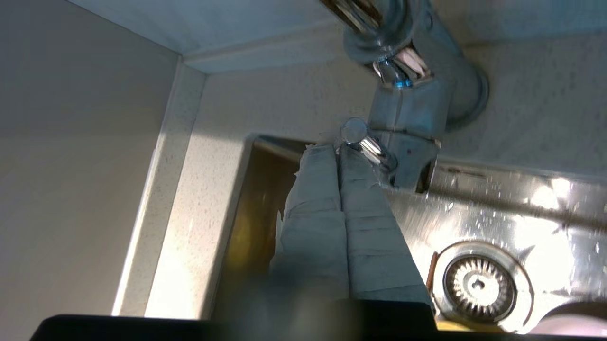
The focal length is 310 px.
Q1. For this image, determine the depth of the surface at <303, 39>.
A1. Roughly 312 mm from the viewpoint.

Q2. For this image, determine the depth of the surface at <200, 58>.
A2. Roughly 473 mm from the viewpoint.

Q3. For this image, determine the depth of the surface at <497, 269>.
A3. Roughly 369 mm from the viewpoint.

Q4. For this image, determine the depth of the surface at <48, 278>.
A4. Roughly 435 mm from the viewpoint.

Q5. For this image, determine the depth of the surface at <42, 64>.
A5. Roughly 398 mm from the viewpoint.

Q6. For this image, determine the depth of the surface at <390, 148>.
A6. Roughly 176 mm from the viewpoint.

